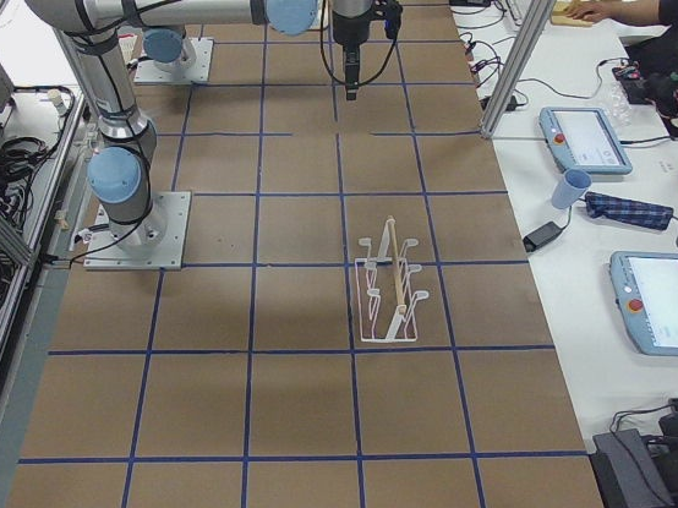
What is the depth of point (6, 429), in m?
1.770
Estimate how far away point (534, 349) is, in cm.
105.7
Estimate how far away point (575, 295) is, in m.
1.218
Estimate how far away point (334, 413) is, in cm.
99.3
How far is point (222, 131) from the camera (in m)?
1.418
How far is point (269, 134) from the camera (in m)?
1.417
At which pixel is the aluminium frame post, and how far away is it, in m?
(518, 67), 1.196 m
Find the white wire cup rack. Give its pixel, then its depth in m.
(388, 302), 1.120 m
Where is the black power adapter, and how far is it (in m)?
(532, 241), 1.275 m
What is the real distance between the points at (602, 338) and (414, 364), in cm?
52.8
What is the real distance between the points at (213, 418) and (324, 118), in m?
0.992
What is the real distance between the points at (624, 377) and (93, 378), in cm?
127.3
